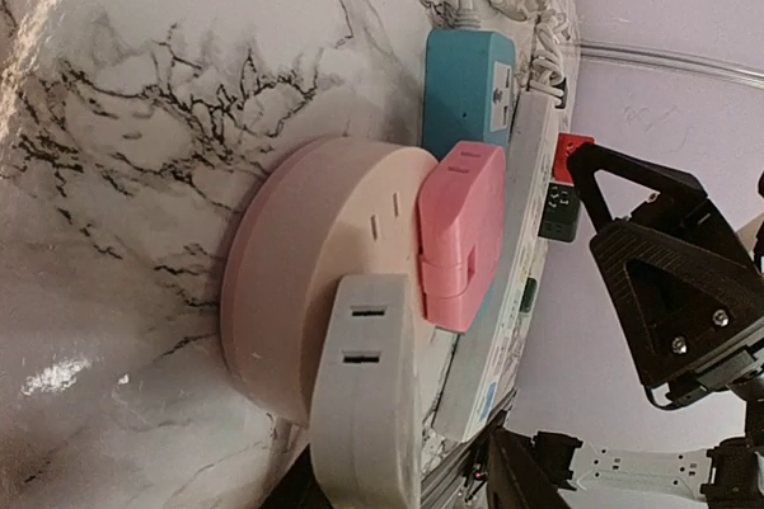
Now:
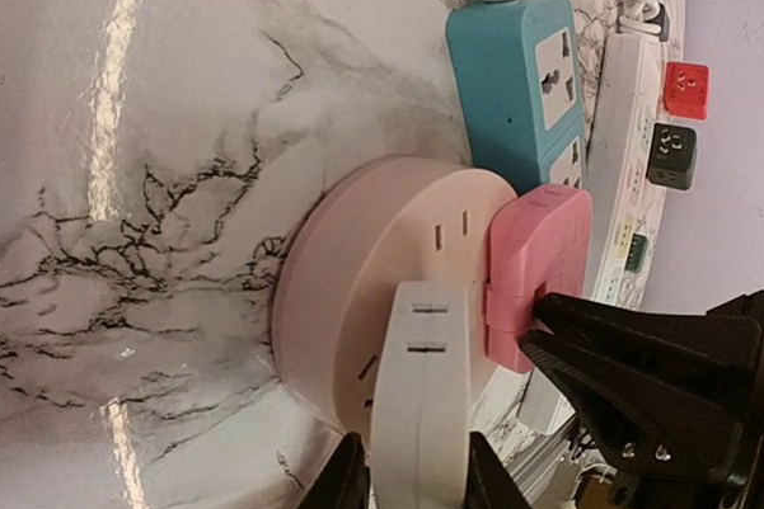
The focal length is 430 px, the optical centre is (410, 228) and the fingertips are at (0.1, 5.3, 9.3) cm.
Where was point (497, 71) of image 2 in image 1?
[463, 78]
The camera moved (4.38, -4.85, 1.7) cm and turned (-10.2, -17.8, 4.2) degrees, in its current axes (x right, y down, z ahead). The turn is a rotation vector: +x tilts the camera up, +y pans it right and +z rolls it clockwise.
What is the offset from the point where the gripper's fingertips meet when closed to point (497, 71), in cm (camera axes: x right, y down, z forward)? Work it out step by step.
Match in image 1: (463, 78)
Lens distortion: small
Corrected for the turn = (463, 78) rotated by (10.2, 17.8, -4.2) degrees = (604, -44)
Parallax in y = -44 − 71 = -115 px
Pixels from centre = -44 − 228 = -272 px
Depth = (focal length × move down − pixels from centre × move ahead) ÷ parallax = (430 × (-4.85) − (-272) × 1.7) ÷ (-115) = (-2085.5 − (-462.4)) ÷ (-115) = -1623.1 ÷ (-115) = 14.1 cm
Right of the camera ≈ 3.1 cm
Down from the camera ≈ -5.5 cm
Offset = (right, down, depth) − fingertips = (3.1, -5.5, 14.1) − (0.1, 5.3, 9.3) = (3.0, -10.8, 4.8) cm
Would closing now pinch that exact spot? no
